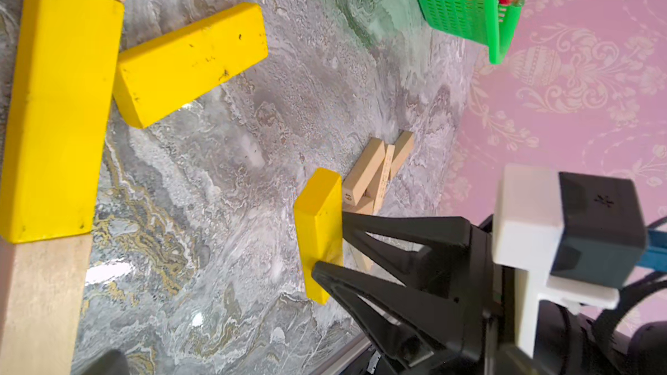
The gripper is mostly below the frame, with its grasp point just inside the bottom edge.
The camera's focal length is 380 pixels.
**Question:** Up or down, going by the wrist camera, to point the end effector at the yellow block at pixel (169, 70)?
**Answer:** Head up to aim at the yellow block at pixel (169, 70).

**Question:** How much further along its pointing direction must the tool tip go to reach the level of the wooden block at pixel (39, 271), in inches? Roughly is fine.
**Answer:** It's 2 in.

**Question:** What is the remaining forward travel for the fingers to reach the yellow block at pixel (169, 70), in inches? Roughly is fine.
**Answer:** The yellow block at pixel (169, 70): 4 in.

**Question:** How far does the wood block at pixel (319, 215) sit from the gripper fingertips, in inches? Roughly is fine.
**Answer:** Looks like 4 in.

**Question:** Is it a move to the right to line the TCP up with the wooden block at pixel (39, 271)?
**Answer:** no

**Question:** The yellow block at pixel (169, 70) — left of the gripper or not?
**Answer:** yes

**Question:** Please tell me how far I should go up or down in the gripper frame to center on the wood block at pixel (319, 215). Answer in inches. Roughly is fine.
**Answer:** The up/down offset of the wood block at pixel (319, 215) from the tool axis, in the gripper's frame, is 1 in down.

